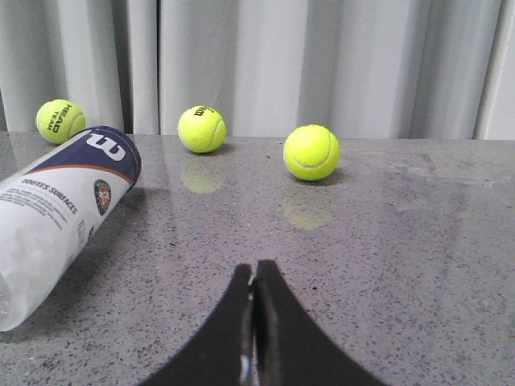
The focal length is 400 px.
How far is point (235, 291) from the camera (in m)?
0.094
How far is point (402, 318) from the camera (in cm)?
25.4
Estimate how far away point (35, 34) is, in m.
0.633
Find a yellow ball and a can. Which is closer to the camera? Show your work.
Yellow ball: pixel (311, 148), depth ≈ 44.2 cm
Can: pixel (58, 200), depth ≈ 26.7 cm
Comparison: 26.7 < 44.2
Answer: can
